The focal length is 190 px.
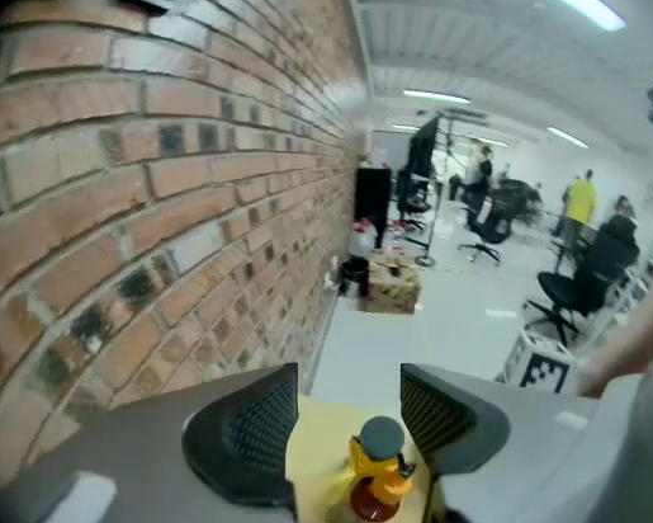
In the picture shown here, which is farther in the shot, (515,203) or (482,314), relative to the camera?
(515,203)

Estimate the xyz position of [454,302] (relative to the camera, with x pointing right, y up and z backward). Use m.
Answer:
(1.203, -0.380, -1.546)

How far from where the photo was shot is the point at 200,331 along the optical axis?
0.32 meters

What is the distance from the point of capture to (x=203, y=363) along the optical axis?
320 mm

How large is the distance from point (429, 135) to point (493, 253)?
1958 mm

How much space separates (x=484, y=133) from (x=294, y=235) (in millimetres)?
5333

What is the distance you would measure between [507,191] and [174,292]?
3037 millimetres

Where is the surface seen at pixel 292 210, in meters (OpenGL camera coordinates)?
(-0.123, 0.184, -0.677)

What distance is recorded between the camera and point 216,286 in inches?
14.36

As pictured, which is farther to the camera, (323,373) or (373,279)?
(373,279)

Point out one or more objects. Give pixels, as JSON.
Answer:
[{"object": "bottle", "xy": [377, 484]}]

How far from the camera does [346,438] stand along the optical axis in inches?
9.46

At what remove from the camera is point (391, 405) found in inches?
34.01

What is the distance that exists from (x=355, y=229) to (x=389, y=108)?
352.6cm

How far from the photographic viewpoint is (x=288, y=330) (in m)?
0.73

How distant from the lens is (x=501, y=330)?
1173 mm

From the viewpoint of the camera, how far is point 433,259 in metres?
2.26

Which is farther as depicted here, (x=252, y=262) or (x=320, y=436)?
(x=252, y=262)
